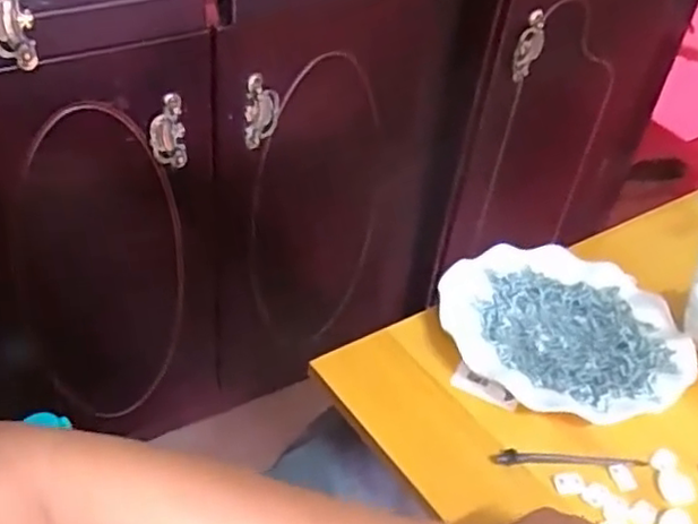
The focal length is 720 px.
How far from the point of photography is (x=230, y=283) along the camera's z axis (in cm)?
96.3

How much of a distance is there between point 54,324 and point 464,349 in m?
0.50

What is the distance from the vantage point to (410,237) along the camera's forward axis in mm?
1077

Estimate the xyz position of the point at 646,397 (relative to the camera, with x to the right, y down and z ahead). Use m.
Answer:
(0.210, 0.096, 0.557)

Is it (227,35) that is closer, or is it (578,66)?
(227,35)

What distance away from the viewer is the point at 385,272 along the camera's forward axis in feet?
3.57

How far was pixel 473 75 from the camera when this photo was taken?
0.94m

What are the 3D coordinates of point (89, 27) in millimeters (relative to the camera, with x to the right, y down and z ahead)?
(-234, -212, 623)

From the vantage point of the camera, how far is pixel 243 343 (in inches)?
39.91

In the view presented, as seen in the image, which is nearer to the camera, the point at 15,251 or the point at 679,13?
the point at 15,251

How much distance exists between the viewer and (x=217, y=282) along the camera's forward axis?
956mm

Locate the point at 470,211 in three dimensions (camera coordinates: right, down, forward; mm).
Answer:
(171, -75, 1082)

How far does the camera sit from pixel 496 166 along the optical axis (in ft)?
3.43

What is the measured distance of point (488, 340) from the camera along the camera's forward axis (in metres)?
0.60

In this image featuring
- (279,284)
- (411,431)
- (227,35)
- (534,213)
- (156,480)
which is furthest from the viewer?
(534,213)

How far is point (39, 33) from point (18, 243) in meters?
0.26

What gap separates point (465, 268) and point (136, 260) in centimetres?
38.5

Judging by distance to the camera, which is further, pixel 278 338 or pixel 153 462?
pixel 278 338

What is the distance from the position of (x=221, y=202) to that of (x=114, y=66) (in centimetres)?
24.9

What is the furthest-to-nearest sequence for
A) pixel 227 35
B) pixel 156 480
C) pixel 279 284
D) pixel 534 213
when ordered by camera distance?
1. pixel 534 213
2. pixel 279 284
3. pixel 227 35
4. pixel 156 480

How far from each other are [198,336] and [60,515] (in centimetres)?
63.5

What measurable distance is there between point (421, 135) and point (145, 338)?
45.0 cm

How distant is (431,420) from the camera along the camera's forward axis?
551 millimetres
